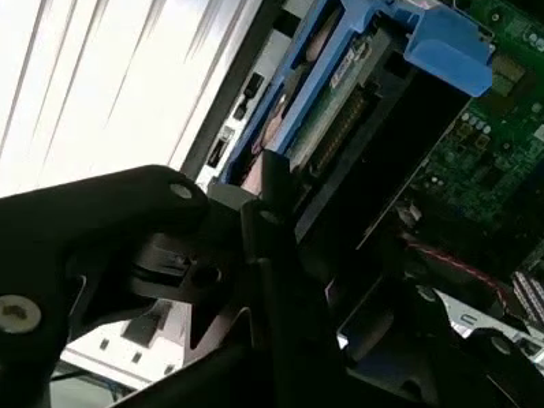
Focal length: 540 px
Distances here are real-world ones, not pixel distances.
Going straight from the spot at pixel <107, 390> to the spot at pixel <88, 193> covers 63.9 inches.
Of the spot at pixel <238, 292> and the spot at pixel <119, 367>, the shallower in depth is the spot at pixel <238, 292>.
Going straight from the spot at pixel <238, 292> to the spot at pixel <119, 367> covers 22.5 inches.
